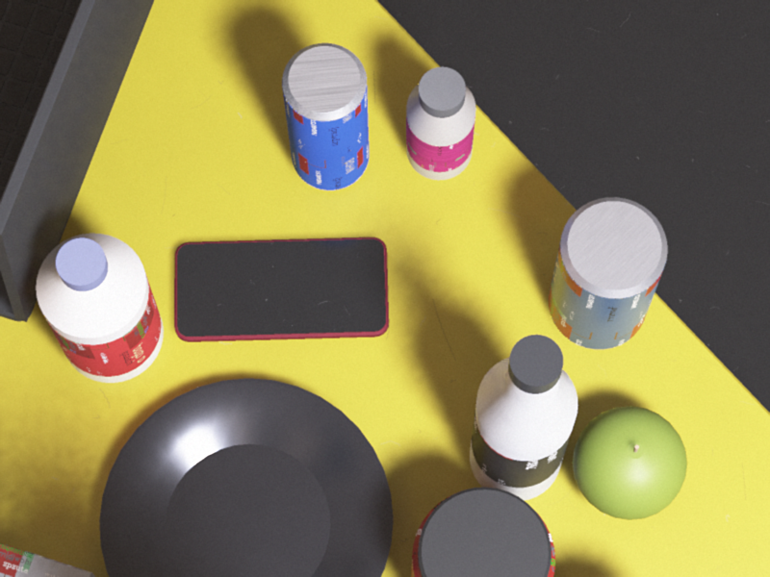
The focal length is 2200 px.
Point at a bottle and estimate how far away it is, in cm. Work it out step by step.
Pixel: (440, 124)
Opposite edges: (406, 123), (474, 123)
Span in pixels = 474 - 406 = 68 px
Physical span ≈ 4.4 cm
Distance from the camera = focal length * physical span / span in pixels = 2200 * 4.4 / 68 = 142.4 cm
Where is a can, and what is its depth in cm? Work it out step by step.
Pixel: (326, 115)
Opposite edges: (287, 119), (366, 114)
Span in pixels = sqrt((366 - 287)^2 + (119 - 114)^2) = 79 px
Physical span ≈ 5.1 cm
Distance from the camera = focal length * physical span / span in pixels = 2200 * 5.1 / 79 = 142.0 cm
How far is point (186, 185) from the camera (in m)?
1.494
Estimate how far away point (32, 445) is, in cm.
143.9
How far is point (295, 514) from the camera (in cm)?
142.1
